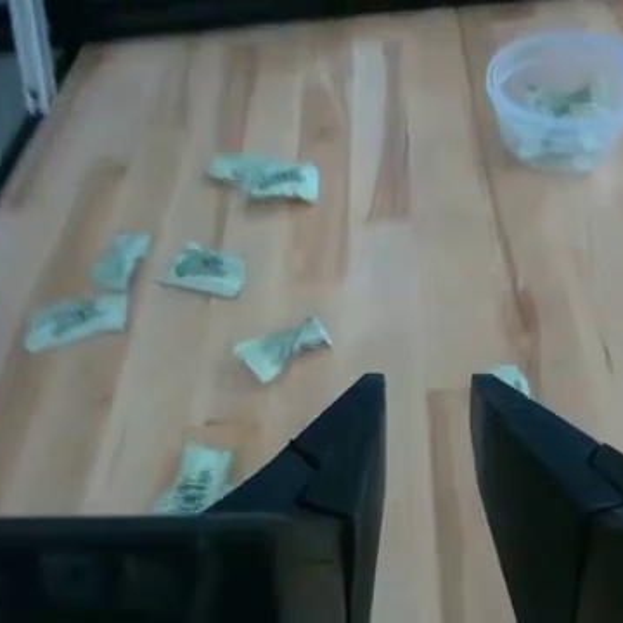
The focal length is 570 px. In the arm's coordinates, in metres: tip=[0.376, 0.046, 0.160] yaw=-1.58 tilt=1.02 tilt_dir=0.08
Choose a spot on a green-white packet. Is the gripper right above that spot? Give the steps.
Green-white packet: pixel (75, 319)
Going straight down, the gripper lands at: (463, 588)
Offset right in the image ≈ -0.227 m
Offset up in the image ≈ 0.153 m
Image right, in the arm's axes = (cos(yaw), sin(yaw)) = (cos(-1.58), sin(-1.58)) = (-0.009, -1.000)
Image up, in the arm's axes = (-sin(yaw), cos(yaw)) = (1.000, -0.009)
Move = offset right × image right + offset up × image up = -0.227 × (-0.009, -1.000) + 0.153 × (1.000, -0.009) = (0.155, 0.226) m
New position = tip + move = (0.376, 0.046) + (0.155, 0.226) = (0.531, 0.272) m
Length of the move = √(0.155² + 0.226²) = 0.274 m
Lined up (within 0.02 m)? 0.274 ≥ 0.02, so no
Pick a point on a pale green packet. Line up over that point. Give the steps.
Pale green packet: pixel (206, 270)
Going straight down, the gripper lands at: (463, 588)
Offset right in the image ≈ -0.149 m
Offset up in the image ≈ 0.186 m
Image right, in the arm's axes = (cos(yaw), sin(yaw)) = (cos(-1.58), sin(-1.58)) = (-0.009, -1.000)
Image up, in the arm's axes = (-sin(yaw), cos(yaw)) = (1.000, -0.009)
Move = offset right × image right + offset up × image up = -0.149 × (-0.009, -1.000) + 0.186 × (1.000, -0.009) = (0.187, 0.147) m
New position = tip + move = (0.376, 0.046) + (0.187, 0.147) = (0.563, 0.193) m
Length of the move = √(0.187² + 0.147²) = 0.238 m
Already lined up (within 0.02 m)? 0.238 ≥ 0.02, so no
